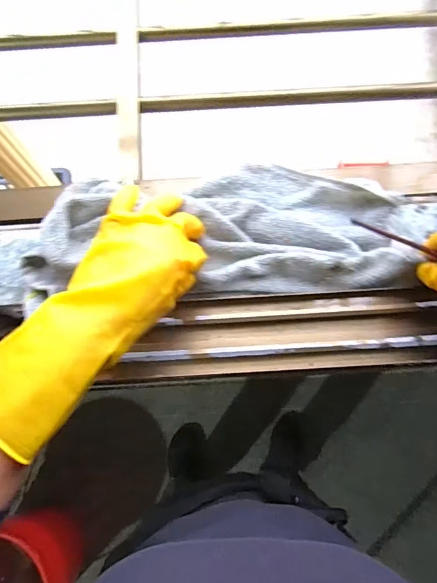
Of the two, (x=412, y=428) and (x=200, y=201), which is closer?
(x=200, y=201)

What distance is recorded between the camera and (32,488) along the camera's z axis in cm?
133.4

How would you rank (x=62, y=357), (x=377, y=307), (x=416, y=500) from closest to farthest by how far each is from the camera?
(x=62, y=357) → (x=377, y=307) → (x=416, y=500)

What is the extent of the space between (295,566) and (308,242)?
27.6 cm

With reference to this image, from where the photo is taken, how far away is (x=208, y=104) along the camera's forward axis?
0.533m

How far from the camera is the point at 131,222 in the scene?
1.056 feet

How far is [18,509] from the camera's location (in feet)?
4.218

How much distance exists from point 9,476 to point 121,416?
135.8 cm

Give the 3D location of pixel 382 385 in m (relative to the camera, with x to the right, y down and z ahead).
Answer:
(0.537, 0.307, 1.258)

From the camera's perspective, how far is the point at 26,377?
0.267 metres

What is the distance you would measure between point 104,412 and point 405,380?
1107mm

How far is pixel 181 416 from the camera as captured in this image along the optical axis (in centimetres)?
131.4

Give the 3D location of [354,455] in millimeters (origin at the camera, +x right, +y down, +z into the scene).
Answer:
(450, 544, 1274)

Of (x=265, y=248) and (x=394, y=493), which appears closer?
(x=265, y=248)

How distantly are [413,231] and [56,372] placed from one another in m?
0.376

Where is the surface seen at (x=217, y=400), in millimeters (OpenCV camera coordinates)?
(-3, 370, 1302)

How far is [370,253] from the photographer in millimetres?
377

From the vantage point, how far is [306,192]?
0.431 meters

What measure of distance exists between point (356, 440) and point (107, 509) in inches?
37.24

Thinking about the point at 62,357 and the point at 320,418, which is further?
the point at 320,418

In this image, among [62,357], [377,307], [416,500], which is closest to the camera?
[62,357]

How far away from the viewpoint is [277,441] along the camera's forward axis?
1227 millimetres

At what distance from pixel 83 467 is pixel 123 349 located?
137.7 cm
